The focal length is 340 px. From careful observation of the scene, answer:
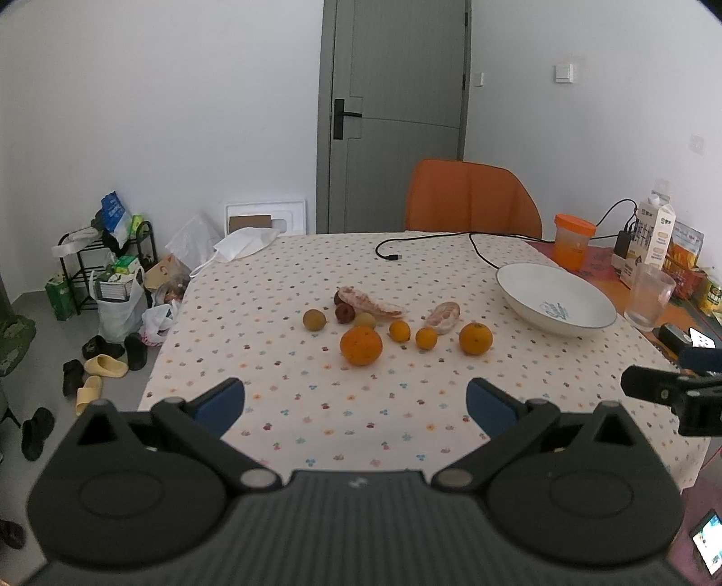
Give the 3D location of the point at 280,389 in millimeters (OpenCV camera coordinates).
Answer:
(-74, 85, 307)

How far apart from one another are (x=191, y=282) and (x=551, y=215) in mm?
1332

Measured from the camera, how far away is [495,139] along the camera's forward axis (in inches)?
59.04

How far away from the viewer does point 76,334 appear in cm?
143.4

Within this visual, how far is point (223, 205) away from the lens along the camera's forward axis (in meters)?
1.721

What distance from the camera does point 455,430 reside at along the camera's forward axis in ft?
0.885

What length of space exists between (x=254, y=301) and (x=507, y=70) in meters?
1.665

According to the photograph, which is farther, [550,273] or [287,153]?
[287,153]

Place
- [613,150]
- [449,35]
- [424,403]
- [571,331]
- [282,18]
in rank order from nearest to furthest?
[424,403], [571,331], [613,150], [282,18], [449,35]

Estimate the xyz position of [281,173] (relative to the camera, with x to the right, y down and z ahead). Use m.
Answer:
(-0.414, -0.697, 1.713)

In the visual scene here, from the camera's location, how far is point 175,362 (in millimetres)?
325

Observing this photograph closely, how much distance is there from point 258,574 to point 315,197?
1897 mm

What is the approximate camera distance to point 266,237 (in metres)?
0.623

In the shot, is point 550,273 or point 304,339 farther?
point 550,273

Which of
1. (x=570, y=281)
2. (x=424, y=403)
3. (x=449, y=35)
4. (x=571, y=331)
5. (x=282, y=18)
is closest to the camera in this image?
(x=424, y=403)

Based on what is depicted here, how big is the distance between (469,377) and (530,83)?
1.488 metres

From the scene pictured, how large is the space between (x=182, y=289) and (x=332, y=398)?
1.645 meters

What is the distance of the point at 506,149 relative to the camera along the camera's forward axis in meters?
1.420

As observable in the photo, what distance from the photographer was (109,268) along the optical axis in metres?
1.412

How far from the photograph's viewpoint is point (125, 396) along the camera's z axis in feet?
3.788

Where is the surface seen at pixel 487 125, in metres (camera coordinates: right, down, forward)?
(0.703, -0.946, 1.538)

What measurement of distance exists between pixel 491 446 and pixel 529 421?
0.060 feet
